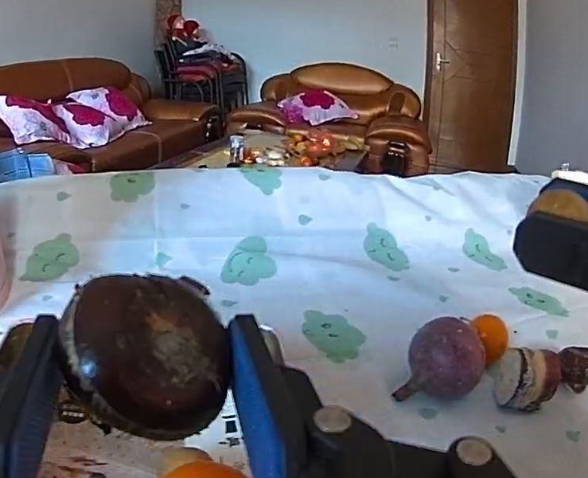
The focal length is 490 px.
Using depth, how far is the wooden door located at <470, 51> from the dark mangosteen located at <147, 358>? Approx. 4.58 m.
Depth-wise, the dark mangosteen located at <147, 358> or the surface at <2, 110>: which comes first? The dark mangosteen located at <147, 358>.
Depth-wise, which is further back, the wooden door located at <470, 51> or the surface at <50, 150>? The wooden door located at <470, 51>.
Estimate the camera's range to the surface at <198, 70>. Approx. 3.90 m.
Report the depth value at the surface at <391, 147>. Approx. 3.38 m.
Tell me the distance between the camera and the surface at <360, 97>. Approx. 3.80 m.
